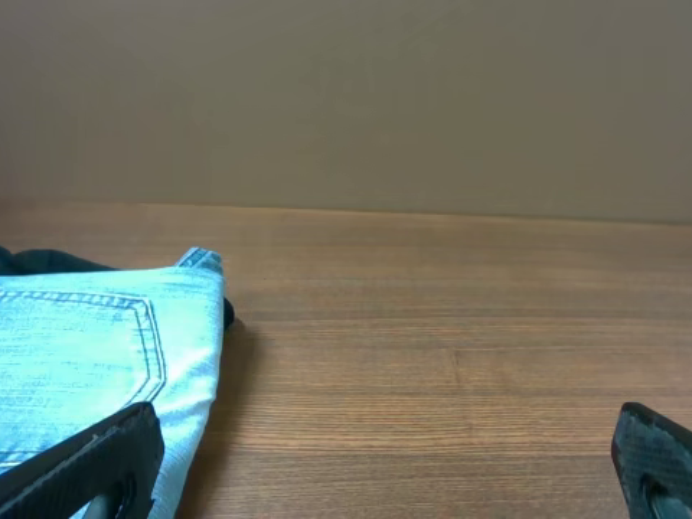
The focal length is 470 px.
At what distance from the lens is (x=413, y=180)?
58.9cm

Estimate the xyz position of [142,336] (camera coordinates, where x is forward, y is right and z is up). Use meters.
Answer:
(0.303, -0.126, -0.048)

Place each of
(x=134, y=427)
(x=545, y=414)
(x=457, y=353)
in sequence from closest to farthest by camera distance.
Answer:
1. (x=134, y=427)
2. (x=545, y=414)
3. (x=457, y=353)

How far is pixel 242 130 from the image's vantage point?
56.5 centimetres

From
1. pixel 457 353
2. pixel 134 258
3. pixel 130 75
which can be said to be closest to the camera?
pixel 457 353

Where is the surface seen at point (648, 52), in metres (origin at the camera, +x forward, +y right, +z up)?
(0.491, 0.338, 0.233)

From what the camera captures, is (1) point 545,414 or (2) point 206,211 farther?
(2) point 206,211

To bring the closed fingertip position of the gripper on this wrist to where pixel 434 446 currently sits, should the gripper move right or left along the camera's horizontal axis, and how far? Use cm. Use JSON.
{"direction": "right", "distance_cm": 4.9}

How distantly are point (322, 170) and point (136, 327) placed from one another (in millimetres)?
335

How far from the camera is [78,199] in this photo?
62.1cm

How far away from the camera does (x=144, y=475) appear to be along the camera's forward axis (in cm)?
9.3

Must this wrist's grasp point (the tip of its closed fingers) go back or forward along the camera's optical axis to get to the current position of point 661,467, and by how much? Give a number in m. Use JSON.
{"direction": "back", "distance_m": 0.021}

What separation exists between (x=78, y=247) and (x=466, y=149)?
0.45 m

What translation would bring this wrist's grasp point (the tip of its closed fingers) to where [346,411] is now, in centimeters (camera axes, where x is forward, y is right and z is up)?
(22.8, -0.7, -7.1)

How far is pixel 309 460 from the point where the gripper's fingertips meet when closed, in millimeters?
217

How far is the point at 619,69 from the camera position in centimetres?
50.3

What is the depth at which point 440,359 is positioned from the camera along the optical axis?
0.37 m

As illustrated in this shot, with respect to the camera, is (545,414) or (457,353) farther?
(457,353)

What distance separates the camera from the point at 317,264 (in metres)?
0.49

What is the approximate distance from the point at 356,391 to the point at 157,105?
410mm

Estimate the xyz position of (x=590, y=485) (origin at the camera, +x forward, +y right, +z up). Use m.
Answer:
(0.270, 0.149, -0.138)

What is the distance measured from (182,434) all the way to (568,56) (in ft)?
1.71

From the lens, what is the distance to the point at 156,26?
0.51 meters

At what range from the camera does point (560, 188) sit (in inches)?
23.00

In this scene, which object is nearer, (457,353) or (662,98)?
(457,353)

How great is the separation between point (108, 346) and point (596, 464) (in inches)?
12.32

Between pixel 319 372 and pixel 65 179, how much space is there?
0.45 m
